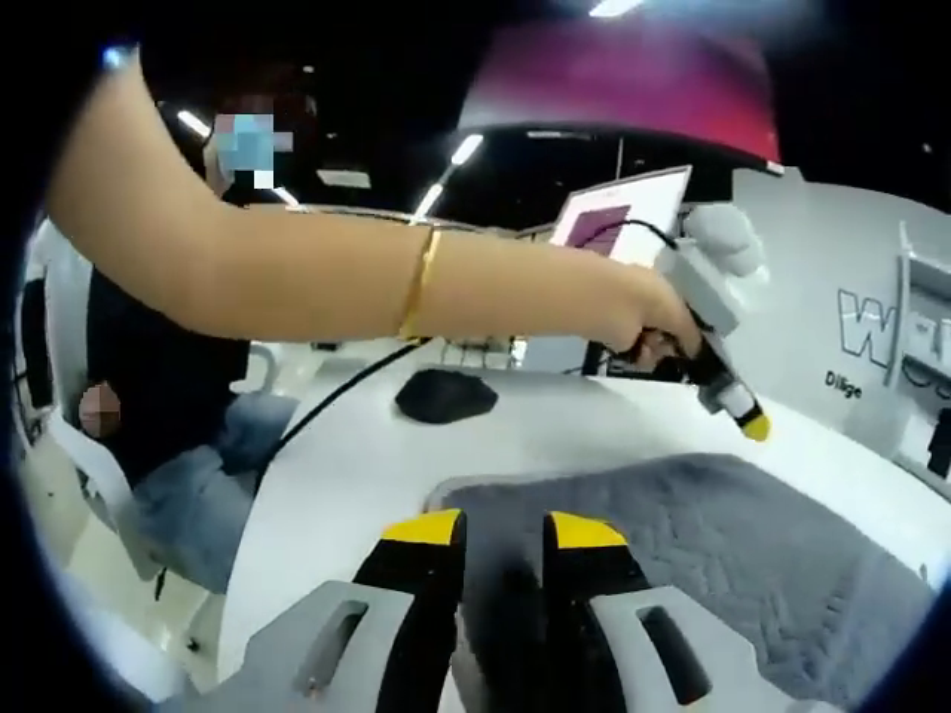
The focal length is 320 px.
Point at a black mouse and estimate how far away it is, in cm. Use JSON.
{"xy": [437, 394], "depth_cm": 27.5}
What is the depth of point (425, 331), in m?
0.15
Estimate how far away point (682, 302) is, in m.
0.18
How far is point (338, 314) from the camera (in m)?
0.13
